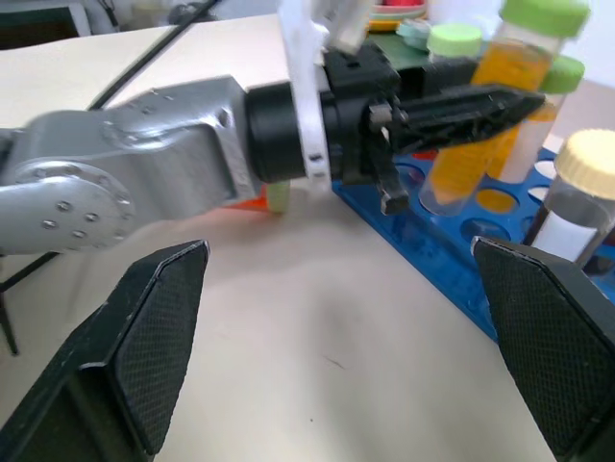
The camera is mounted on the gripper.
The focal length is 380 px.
Query: Say the depth of the surface at (469,154).
Result: The depth is 20.2 centimetres.
Query: Of the surface at (405,287) and the surface at (242,187), which sits deeper in the scene?
Result: The farther one is the surface at (405,287).
Query: the camera and the surface at (169,363) more than 10 centimetres apart? Return a boolean.
Result: false
Query: Please tell me the depth of the surface at (124,226) as seen from the camera.
Result: I'd estimate 17.2 centimetres.
Query: Estimate the distance that separates the surface at (242,187) and the surface at (469,154).
Result: Best guess: 12.1 centimetres.
Query: depth from camera for the surface at (246,94)
Result: I'd estimate 18.1 centimetres.
Query: Where along the depth axis is the surface at (215,177), counting from the camera?
Result: It's about 17.8 centimetres away.
Query: Let me check the distance from the surface at (215,177) to the surface at (246,94).
Result: About 4.2 centimetres.
